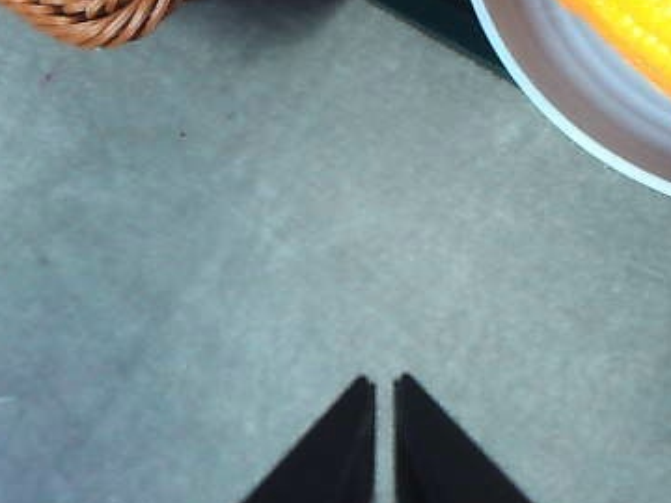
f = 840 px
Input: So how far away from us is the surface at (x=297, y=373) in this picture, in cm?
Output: 27.2
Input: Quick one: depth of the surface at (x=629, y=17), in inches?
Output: 8.0
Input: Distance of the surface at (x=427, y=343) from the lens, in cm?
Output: 25.7
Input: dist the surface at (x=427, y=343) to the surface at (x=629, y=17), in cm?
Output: 11.1
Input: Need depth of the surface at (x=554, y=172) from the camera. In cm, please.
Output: 24.7
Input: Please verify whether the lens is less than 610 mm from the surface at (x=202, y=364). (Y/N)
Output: Y
